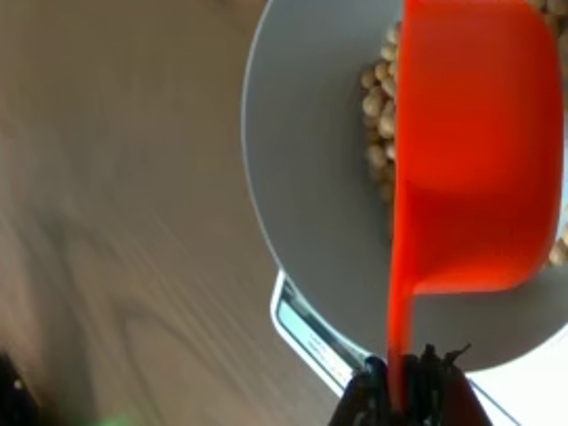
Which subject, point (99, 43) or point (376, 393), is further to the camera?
point (99, 43)

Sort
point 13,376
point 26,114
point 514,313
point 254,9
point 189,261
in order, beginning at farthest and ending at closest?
point 13,376 → point 26,114 → point 189,261 → point 254,9 → point 514,313

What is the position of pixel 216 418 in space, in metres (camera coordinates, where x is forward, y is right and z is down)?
(0.394, -0.035, 0.114)

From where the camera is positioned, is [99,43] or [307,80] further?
[99,43]

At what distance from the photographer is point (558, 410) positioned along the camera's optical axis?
8.34 inches

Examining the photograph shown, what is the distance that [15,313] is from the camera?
22.61 inches

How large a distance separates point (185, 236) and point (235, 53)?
10.9 centimetres

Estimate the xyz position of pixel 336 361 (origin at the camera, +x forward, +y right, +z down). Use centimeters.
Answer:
(29.4, 2.3, 6.3)

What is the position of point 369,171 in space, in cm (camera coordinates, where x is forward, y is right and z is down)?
(22.2, 2.9, -1.4)

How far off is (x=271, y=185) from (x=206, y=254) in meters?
0.174

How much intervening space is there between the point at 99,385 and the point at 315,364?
234 mm

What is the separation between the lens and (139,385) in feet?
1.478

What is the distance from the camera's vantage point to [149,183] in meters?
0.406

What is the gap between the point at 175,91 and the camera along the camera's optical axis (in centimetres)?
37.5

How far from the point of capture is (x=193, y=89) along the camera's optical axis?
0.363 meters

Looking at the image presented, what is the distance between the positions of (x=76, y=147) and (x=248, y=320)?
0.601 feet

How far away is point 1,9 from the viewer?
513 mm

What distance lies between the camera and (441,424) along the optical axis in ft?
0.239

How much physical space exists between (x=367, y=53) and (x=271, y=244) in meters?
0.067

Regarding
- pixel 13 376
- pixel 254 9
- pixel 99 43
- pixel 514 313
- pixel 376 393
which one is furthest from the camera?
pixel 13 376

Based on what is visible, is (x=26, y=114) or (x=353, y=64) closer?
(x=353, y=64)

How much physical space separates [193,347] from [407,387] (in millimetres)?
323

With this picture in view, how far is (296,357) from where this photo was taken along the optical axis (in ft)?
1.103
